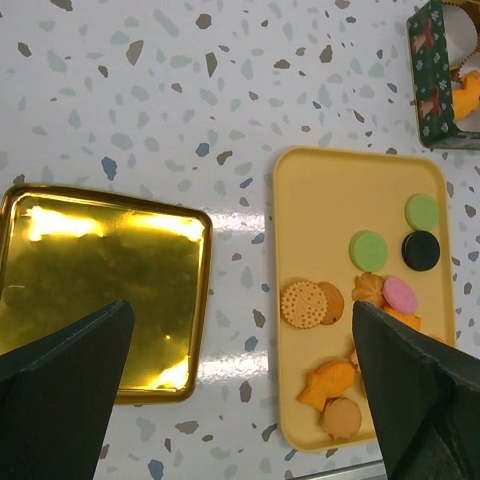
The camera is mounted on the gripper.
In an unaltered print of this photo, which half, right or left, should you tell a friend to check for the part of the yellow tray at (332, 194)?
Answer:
right
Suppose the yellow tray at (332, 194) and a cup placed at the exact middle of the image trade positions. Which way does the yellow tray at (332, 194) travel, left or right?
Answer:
left
